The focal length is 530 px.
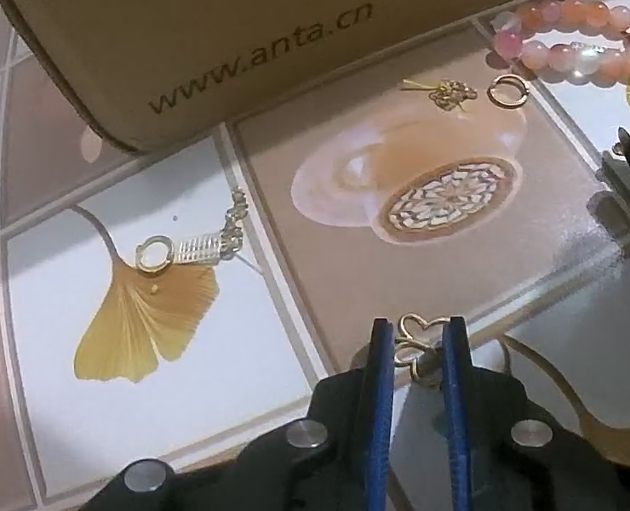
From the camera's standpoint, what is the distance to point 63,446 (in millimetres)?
135

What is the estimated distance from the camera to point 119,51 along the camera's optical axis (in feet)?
0.419

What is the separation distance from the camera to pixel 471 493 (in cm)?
7.1

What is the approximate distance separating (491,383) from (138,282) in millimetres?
105

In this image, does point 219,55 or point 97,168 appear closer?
point 219,55

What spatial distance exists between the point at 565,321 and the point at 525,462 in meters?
0.062

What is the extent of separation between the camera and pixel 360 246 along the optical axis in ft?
0.466

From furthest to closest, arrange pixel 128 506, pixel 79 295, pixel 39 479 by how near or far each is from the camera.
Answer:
pixel 79 295 → pixel 39 479 → pixel 128 506

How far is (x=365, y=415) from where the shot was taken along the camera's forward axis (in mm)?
88

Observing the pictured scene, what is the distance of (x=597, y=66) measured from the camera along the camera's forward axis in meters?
0.144

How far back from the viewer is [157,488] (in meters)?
0.073

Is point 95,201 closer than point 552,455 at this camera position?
No

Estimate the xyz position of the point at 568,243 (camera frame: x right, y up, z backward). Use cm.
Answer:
(6.8, 0.2, -12.9)

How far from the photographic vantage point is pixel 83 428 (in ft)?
0.448

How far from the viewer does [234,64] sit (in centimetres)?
14.9

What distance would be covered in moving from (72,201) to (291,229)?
0.272 feet

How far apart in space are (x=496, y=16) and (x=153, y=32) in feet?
0.392

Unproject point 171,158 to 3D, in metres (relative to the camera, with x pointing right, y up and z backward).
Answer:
(-0.048, 0.031, -0.168)

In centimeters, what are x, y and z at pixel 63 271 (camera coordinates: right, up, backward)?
(-8.4, -0.7, -15.9)

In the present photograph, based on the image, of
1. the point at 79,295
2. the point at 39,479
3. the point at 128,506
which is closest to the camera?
the point at 128,506

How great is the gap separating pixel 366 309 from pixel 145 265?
0.068 meters

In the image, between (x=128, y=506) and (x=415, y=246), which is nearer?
(x=128, y=506)
